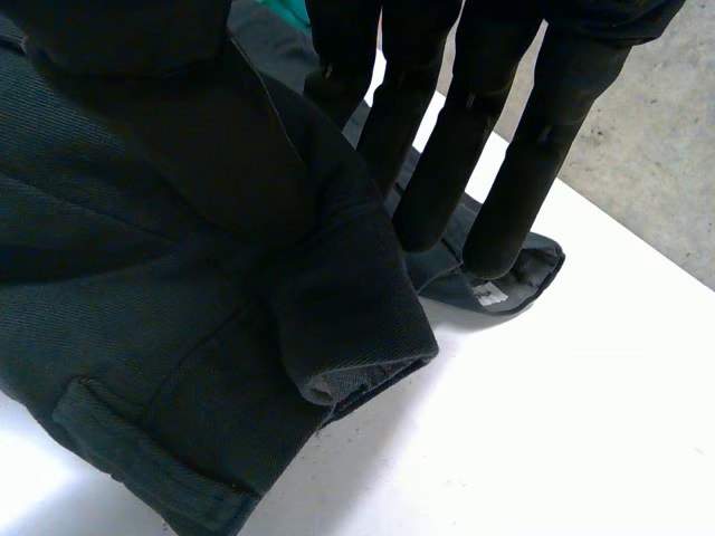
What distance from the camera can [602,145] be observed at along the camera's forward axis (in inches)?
23.25

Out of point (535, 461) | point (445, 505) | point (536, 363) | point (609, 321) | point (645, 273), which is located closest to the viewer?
point (445, 505)

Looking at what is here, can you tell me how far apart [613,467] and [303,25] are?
0.56 m

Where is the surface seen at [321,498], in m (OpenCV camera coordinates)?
(-0.011, 0.082, 0.154)

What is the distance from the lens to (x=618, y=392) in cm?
28.5

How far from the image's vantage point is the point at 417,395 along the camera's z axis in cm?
20.8

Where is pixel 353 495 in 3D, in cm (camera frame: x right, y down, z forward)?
(0.0, 8.4, 16.0)

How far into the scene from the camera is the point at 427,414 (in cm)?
20.3

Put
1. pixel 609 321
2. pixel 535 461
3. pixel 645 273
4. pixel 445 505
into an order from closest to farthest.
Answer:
pixel 445 505 < pixel 535 461 < pixel 609 321 < pixel 645 273

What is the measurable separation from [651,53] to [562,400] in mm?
500

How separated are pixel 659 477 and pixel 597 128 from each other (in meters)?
0.49

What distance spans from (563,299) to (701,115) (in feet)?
1.21

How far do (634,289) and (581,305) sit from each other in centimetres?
12.4

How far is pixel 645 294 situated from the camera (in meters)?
0.43

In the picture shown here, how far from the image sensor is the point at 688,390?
1.074 feet

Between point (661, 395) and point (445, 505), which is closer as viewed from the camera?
point (445, 505)

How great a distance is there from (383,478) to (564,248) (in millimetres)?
337

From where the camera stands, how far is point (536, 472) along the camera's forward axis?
0.676ft

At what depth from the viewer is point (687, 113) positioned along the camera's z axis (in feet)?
1.73

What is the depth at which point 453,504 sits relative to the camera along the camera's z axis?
175 mm

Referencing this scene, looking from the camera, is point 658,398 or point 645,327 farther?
point 645,327

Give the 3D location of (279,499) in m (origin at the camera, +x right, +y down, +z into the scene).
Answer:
(-0.025, 0.079, 0.148)

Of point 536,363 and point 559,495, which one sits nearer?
point 559,495
